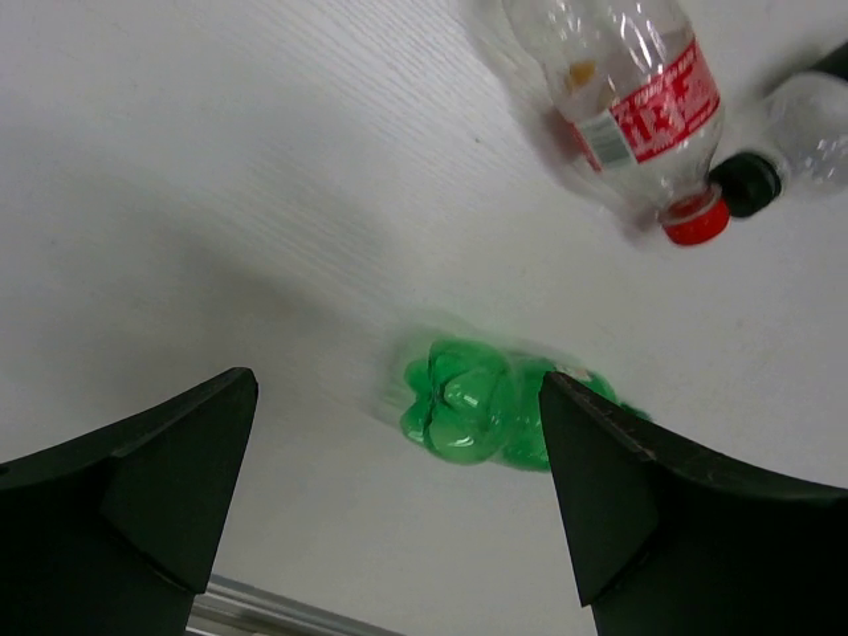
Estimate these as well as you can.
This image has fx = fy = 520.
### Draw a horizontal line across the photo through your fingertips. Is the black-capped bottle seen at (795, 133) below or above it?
Above.

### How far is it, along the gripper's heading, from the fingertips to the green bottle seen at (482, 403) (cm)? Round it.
About 4 centimetres.

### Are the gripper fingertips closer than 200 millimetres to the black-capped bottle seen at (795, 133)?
Nope.

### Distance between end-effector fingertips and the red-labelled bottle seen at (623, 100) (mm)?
About 155 millimetres.

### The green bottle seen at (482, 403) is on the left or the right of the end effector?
Right.

